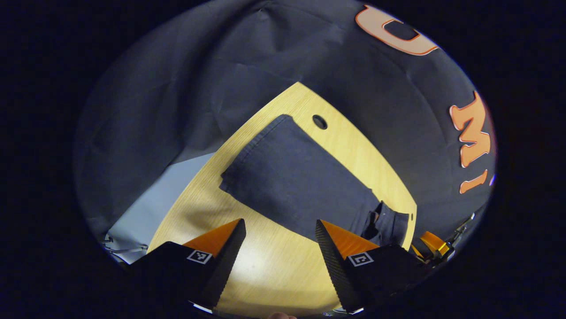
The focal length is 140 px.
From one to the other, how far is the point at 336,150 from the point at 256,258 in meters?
0.346

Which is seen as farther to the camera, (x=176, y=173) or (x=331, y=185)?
(x=176, y=173)

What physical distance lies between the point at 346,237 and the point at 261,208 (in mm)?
146

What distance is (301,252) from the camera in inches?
8.20

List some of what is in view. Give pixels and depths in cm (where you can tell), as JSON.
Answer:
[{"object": "light wooden table", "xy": [265, 266], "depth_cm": 17.2}, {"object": "pale floor", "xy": [151, 208]}]

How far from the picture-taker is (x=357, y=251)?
0.072 meters

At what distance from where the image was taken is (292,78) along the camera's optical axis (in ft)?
1.700

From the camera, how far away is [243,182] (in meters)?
0.212

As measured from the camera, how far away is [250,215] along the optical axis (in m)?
0.203

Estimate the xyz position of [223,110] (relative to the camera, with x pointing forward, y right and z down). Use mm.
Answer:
(627, -299, -301)

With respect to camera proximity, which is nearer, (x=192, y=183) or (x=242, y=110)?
(x=192, y=183)

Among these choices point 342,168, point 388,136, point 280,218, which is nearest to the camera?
point 280,218

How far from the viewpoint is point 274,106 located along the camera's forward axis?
33.4cm

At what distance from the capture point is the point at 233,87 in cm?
53.5

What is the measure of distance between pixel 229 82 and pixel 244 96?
11.3 centimetres

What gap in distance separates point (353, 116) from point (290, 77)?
0.332 meters

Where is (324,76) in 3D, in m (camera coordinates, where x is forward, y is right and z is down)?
(0.454, 0.168, -0.391)

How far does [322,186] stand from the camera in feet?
0.947
